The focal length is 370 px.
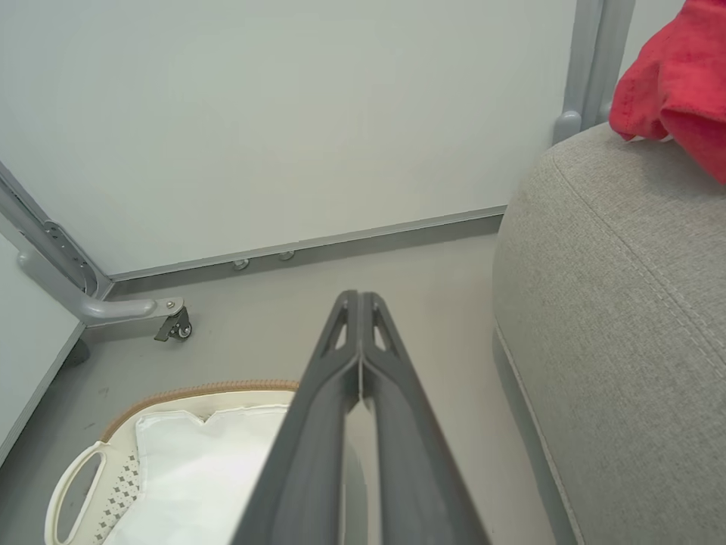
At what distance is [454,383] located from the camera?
553 mm

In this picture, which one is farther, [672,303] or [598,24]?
[598,24]

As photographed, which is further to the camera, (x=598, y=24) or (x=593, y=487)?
(x=598, y=24)

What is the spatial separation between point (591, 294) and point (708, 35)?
171 mm

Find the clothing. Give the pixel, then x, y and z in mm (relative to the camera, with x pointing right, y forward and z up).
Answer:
(725,76), at (201, 203, 109)

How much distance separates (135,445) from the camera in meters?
0.452

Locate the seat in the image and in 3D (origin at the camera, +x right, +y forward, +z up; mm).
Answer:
(658, 319), at (173, 220, -27)

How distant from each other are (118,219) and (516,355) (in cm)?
74.4

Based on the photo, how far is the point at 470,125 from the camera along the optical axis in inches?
23.80

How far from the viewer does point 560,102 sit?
1.917 ft

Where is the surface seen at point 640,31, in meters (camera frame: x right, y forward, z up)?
(0.391, 0.516, 0.339)

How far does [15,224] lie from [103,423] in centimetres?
39.6

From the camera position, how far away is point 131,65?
0.524m

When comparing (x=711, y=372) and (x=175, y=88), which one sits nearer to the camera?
(x=711, y=372)

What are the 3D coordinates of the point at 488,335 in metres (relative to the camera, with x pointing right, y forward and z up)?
(0.201, 0.601, -0.102)

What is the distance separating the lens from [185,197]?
26.78 inches

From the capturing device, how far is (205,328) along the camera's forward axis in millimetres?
743

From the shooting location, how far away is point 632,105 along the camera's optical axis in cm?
28.1

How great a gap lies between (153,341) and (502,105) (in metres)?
0.785
